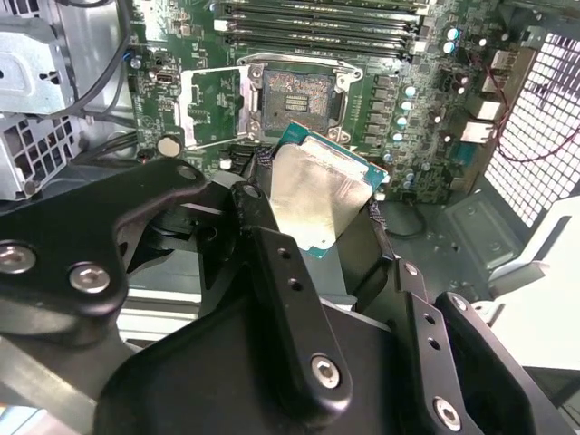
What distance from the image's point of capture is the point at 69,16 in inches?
11.20

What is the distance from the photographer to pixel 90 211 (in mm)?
74

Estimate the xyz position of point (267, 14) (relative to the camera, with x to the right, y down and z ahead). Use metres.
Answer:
(-0.015, -0.150, 0.267)

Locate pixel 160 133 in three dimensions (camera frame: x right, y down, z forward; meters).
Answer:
(-0.116, -0.075, 0.328)

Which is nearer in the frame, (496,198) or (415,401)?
(415,401)

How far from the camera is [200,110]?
12.37 inches

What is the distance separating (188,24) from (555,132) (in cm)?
26.9

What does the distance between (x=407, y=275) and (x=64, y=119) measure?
332 millimetres

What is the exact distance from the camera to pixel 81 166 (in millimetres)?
349

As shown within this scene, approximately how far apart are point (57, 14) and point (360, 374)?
1.138 ft

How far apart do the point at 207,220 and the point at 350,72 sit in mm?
232

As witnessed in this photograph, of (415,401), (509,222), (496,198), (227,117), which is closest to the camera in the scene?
(415,401)

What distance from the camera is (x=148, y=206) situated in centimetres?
8.5

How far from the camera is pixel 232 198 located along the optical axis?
0.11m

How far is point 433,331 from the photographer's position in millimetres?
88

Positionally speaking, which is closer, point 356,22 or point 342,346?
point 342,346

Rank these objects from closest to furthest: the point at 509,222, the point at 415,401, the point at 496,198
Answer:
1. the point at 415,401
2. the point at 509,222
3. the point at 496,198

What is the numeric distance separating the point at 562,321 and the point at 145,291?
0.28 metres

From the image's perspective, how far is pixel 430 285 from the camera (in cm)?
27.6

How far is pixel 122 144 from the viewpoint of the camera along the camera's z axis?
1.129 ft

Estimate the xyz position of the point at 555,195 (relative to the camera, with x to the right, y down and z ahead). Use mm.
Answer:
(168, -13, 223)

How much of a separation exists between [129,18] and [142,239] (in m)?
0.24

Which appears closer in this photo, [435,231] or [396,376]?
[396,376]
